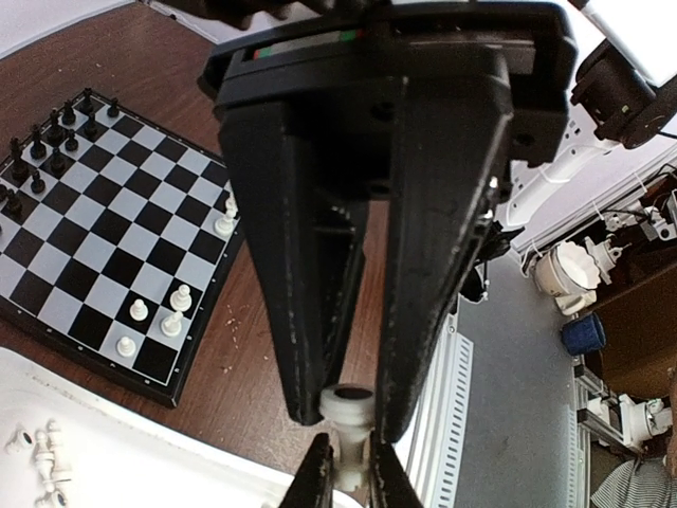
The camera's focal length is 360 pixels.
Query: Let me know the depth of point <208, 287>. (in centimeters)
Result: About 32.0 cm from the camera.
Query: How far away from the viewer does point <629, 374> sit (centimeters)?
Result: Somewhere near 194.2 cm.
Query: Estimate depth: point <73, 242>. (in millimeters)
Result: Estimated at 257 mm.
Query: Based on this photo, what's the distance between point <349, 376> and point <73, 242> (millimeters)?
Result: Roughly 312 mm.
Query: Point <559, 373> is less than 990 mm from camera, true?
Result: Yes
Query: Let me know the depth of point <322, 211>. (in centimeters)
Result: The depth is 9.8 cm.
